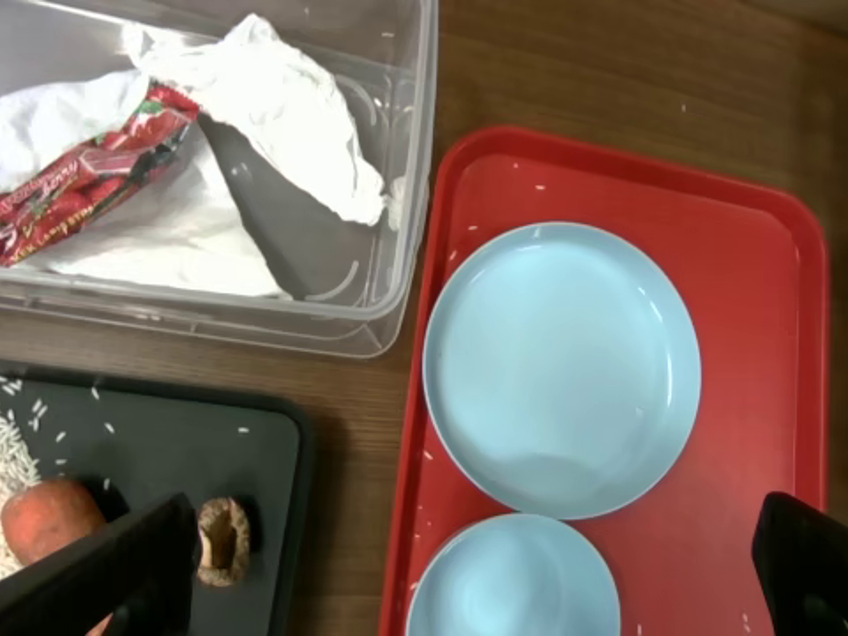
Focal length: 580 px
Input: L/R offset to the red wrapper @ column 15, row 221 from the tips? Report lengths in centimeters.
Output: Looks like 22.9 cm left.
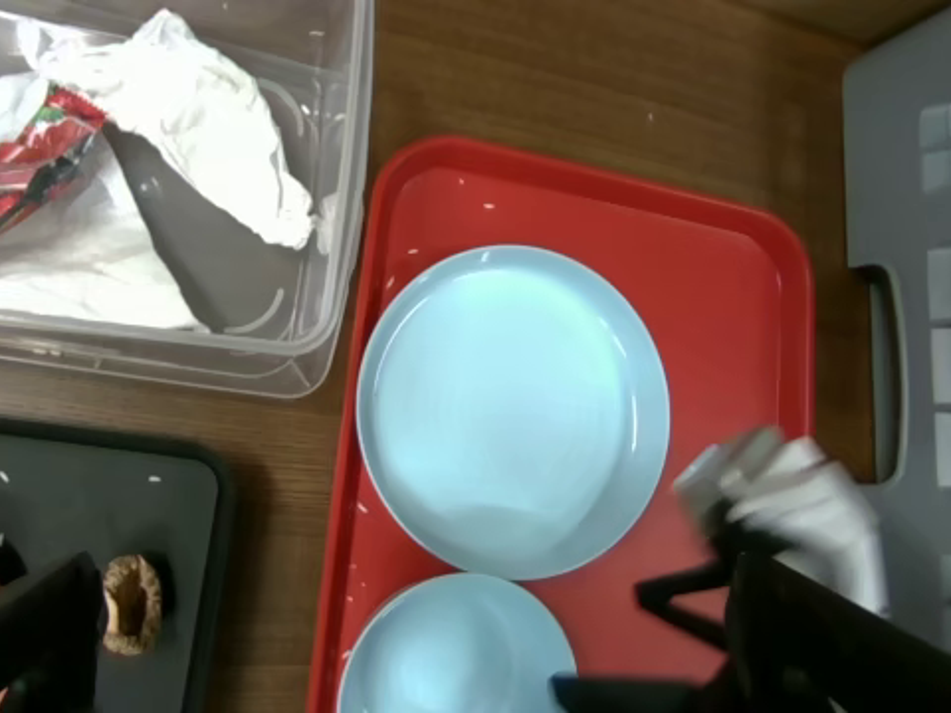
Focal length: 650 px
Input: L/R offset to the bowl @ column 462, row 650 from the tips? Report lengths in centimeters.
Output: Looks like 2.2 cm right.
